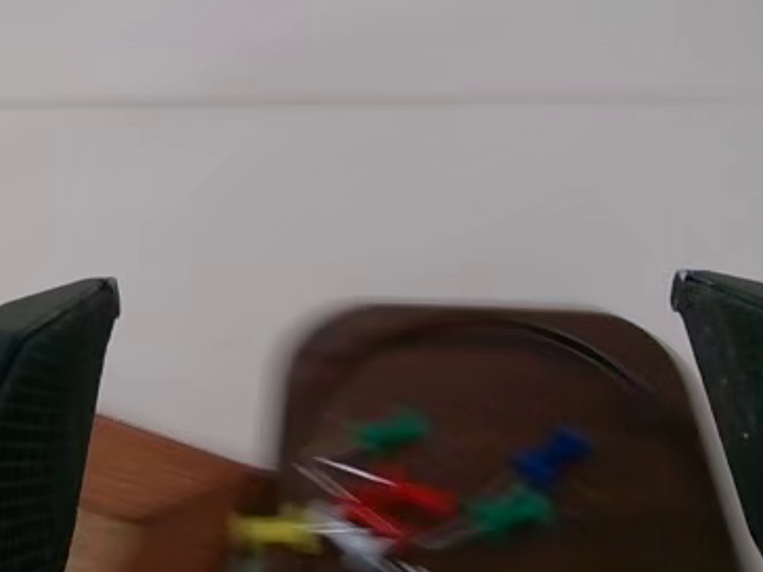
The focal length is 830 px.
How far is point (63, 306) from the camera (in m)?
0.087
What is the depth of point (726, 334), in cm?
9.2
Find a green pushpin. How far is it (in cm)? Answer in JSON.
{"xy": [382, 436], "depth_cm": 16.9}
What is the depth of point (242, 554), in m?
0.153
